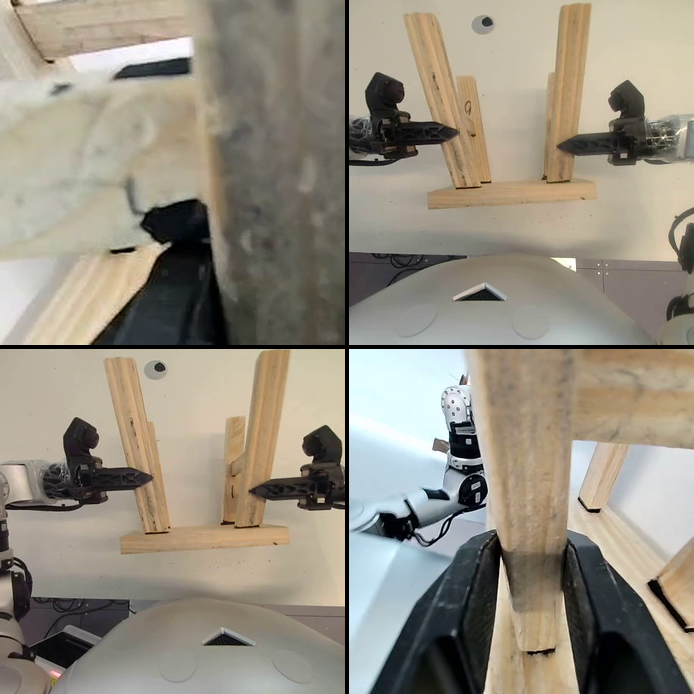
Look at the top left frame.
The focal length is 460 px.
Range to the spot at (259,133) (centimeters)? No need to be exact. It's roughly 6cm from the lens.
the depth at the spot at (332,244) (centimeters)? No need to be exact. It's about 6cm away.
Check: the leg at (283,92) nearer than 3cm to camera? no
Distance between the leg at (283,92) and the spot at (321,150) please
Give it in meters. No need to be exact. I get 0.01m.
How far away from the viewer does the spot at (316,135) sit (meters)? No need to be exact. I'd estimate 0.05m.
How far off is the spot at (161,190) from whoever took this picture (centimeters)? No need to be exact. About 8cm from the camera.
